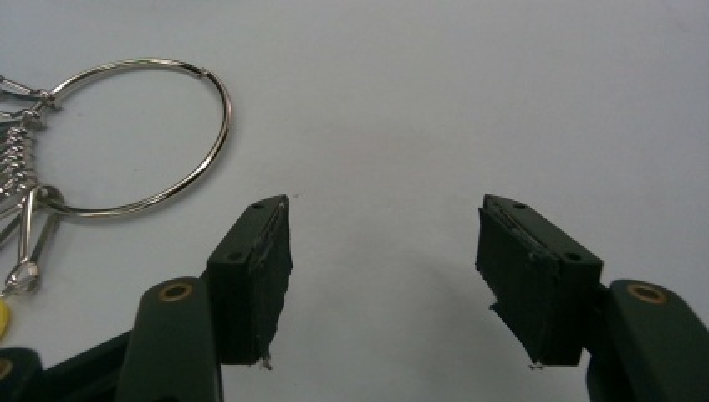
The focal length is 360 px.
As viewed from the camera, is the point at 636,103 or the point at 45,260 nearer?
the point at 45,260

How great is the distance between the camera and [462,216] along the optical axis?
0.14 m

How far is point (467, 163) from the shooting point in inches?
5.79

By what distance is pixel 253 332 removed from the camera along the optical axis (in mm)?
67

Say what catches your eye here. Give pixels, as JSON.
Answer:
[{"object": "ring", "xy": [142, 139]}]

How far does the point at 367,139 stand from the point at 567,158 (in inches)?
3.27

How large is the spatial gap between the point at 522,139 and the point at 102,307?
16.8 cm

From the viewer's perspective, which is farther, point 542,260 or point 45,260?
point 45,260

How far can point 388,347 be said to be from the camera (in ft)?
0.36

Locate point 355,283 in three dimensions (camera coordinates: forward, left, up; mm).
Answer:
(121, 0, -28)

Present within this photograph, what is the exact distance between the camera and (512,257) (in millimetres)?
79

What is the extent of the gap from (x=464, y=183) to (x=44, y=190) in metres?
0.16

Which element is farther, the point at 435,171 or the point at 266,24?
the point at 266,24

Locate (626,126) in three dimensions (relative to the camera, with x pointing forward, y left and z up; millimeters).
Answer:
(158, -119, 32)

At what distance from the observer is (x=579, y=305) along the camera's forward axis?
66 millimetres

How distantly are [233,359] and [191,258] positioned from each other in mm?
68

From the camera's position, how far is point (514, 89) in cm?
16.9

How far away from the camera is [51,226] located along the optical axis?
129mm
